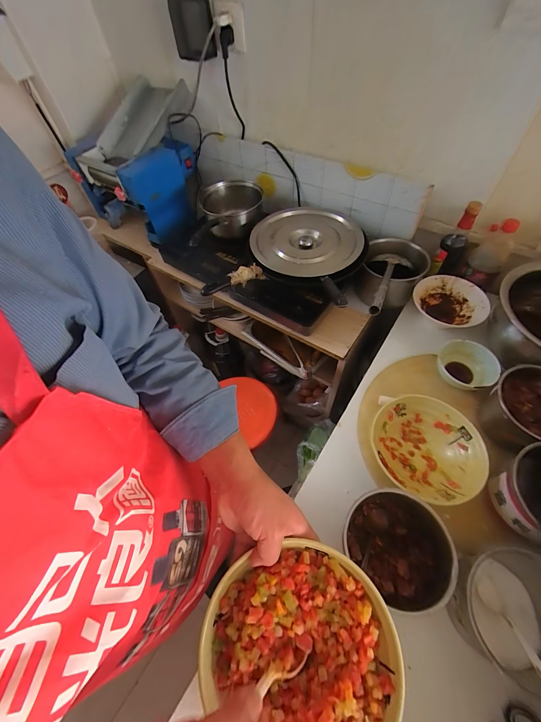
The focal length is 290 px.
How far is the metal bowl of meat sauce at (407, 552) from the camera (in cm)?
45.5
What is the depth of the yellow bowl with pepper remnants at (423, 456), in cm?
54.5
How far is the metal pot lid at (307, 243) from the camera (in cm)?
79.0
